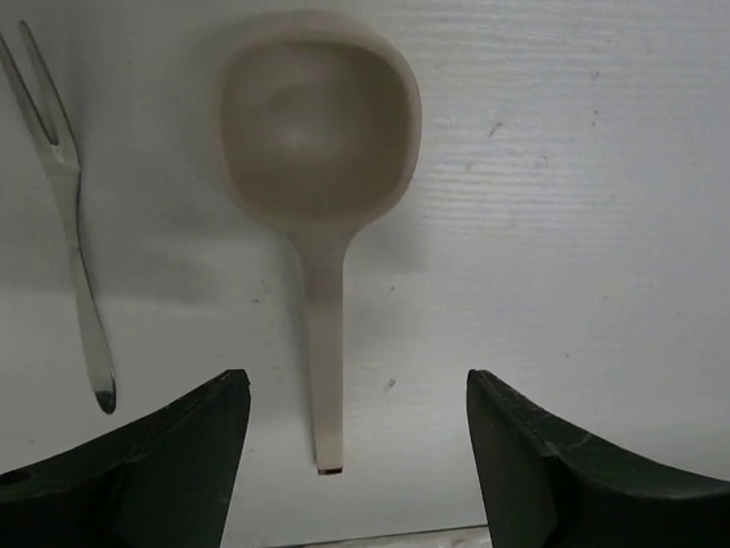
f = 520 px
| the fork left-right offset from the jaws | left 7.2 cm |
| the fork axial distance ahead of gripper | 3.4 cm |
